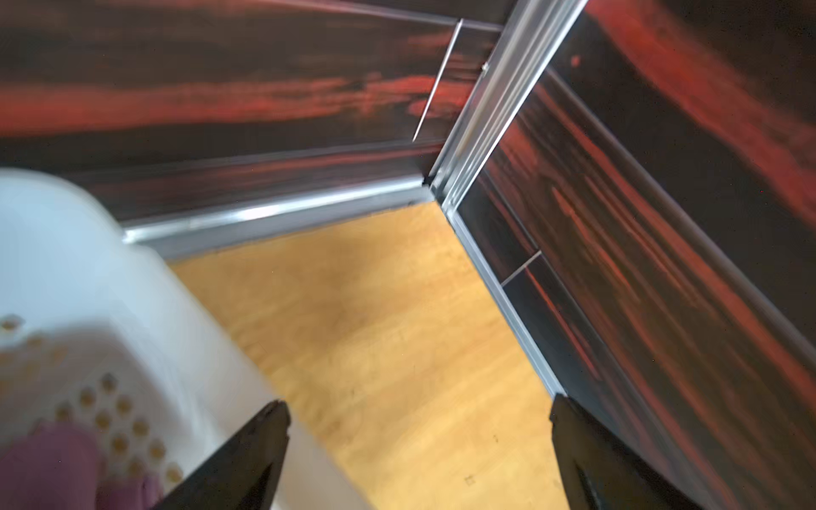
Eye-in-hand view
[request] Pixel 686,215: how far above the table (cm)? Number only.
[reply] 14.9
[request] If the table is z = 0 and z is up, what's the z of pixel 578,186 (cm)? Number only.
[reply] 10.7
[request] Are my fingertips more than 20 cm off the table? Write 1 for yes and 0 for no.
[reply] 0
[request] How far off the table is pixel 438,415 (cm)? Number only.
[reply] 0.0
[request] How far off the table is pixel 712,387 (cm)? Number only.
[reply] 9.2
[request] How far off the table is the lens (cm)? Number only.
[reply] 22.4
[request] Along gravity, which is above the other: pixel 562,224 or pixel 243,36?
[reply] pixel 243,36
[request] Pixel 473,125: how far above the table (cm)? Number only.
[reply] 7.4
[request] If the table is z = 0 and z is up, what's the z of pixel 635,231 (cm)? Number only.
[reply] 11.9
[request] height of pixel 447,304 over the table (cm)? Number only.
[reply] 0.0
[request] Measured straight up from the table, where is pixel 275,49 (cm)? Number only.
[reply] 12.1
